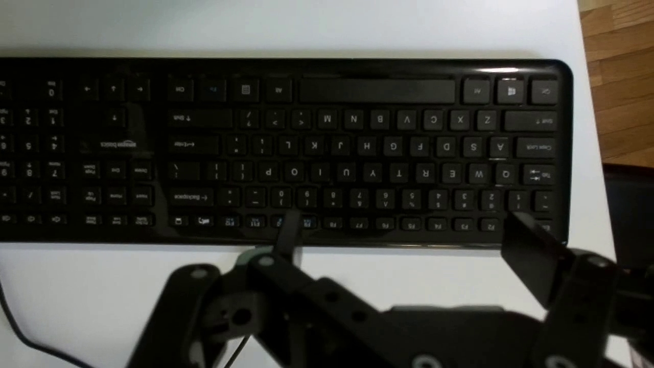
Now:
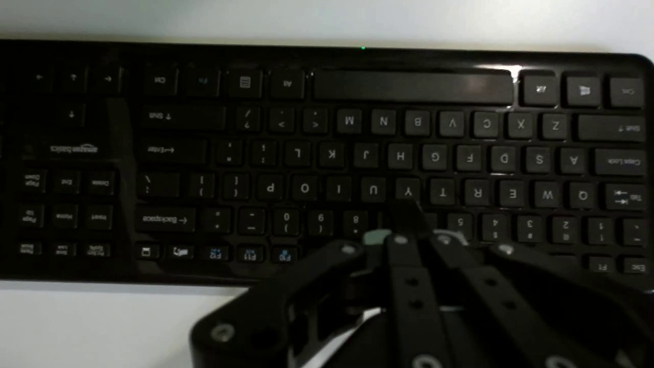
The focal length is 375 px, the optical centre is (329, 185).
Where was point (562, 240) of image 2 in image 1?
[489, 208]
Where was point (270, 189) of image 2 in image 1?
[268, 173]
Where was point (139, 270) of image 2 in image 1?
[174, 235]
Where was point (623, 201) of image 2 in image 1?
[536, 178]
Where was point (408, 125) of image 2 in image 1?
[373, 122]
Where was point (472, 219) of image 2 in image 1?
[421, 193]
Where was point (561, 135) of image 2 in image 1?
[491, 127]
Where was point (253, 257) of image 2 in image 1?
[257, 224]
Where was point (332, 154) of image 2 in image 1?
[314, 145]
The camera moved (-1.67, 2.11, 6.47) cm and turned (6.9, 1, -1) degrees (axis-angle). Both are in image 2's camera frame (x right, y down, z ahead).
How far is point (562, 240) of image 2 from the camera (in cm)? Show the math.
Match in image 1: (489, 208)
Lens distortion: small
Corrected for the turn = (489, 208) rotated by (-6.9, -1, 1) degrees = (483, 256)
Disparity in x = 483 - 562 = -79 px
Pixels from centre = 483 - 329 = 154 px
Depth = (focal length * move right - pixels from centre * move ahead) / disparity = (375 * (-1.67) - 154 * 6.47) / (-79) = (-626.25 - 996.38) / (-79) = -1622.63 / (-79) = 20.5 cm
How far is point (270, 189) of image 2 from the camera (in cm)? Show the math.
Match in image 1: (268, 173)
Lens distortion: small
Corrected for the turn = (268, 173) rotated by (-6.9, -1, 1) degrees = (261, 217)
Disparity in y = 217 - 189 = 28 px
Pixels from centre = 217 - 185 = 32 px
Depth = (focal length * move down - pixels from centre * move ahead) / disparity = (375 * 2.11 - 32 * 6.47) / 28 = (791.25 - 207.04) / 28 = 584.21 / 28 = 20.9 cm
